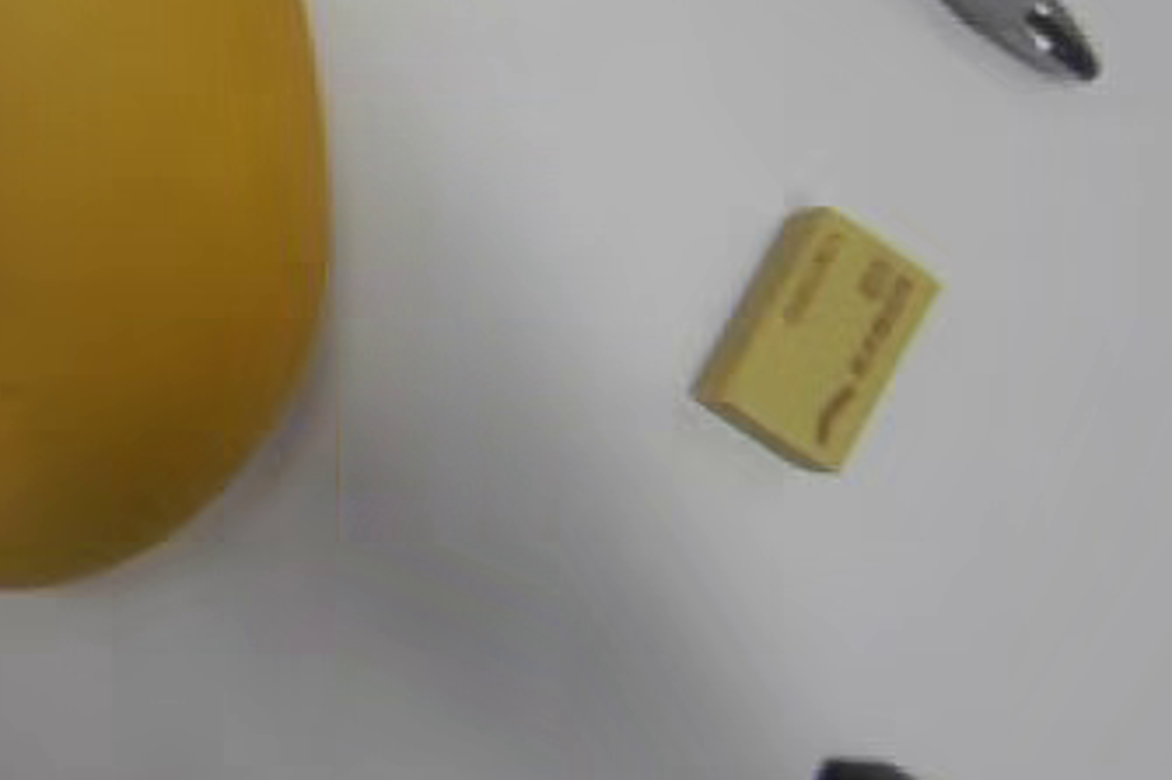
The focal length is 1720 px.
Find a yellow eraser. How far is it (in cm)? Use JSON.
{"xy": [837, 302], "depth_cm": 23.8}
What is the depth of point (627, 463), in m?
0.243
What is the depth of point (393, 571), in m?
0.236
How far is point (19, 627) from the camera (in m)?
0.225
